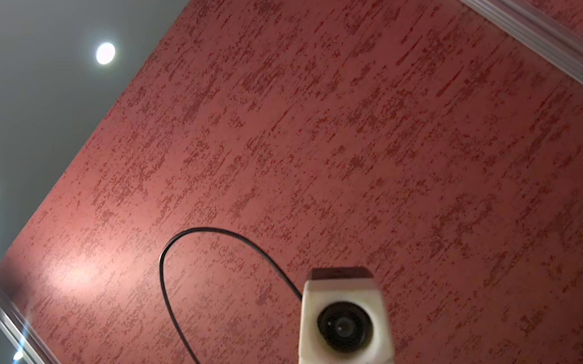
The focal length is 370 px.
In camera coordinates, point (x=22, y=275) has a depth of 73cm.
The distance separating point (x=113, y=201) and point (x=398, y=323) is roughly 58cm.
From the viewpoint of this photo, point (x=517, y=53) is 70cm away.
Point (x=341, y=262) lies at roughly 67cm from the camera.
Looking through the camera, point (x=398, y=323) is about 65cm away.
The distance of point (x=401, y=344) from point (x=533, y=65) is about 48cm.
